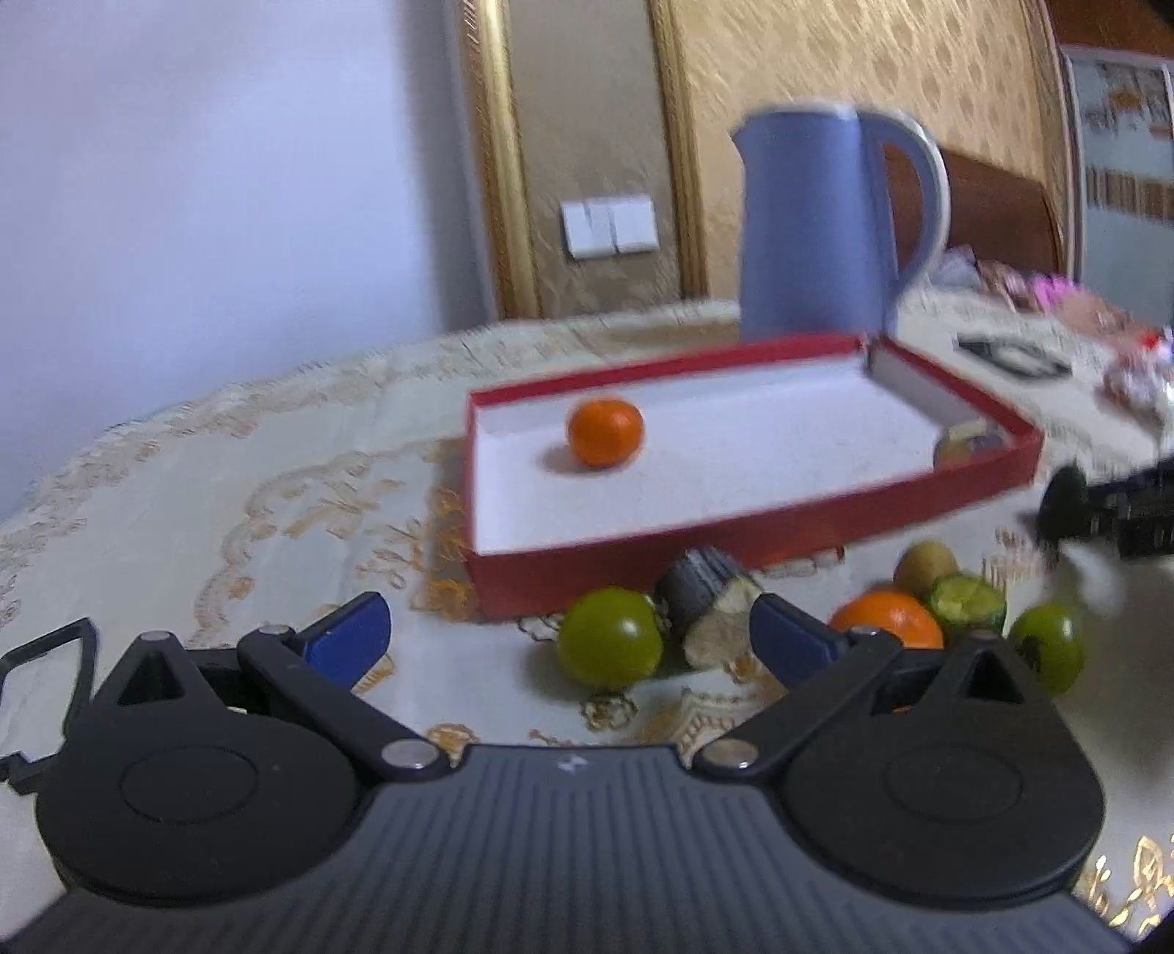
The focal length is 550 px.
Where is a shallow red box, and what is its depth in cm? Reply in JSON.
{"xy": [784, 448], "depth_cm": 31.4}
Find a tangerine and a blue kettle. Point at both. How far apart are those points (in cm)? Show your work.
Tangerine: pixel (605, 428), depth: about 30.2 cm
Blue kettle: pixel (817, 223), depth: about 38.5 cm
Difference in the image plane: about 25.5 cm
Depth difference = 38.5 - 30.2 = 8.3 cm
Straight-line distance = sqrt(difference in the image plane^2 + depth difference^2) = sqrt(25.5^2 + 8.3^2) = 26.8 cm
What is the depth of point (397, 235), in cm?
85.2
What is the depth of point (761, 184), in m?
0.41
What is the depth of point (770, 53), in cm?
91.8
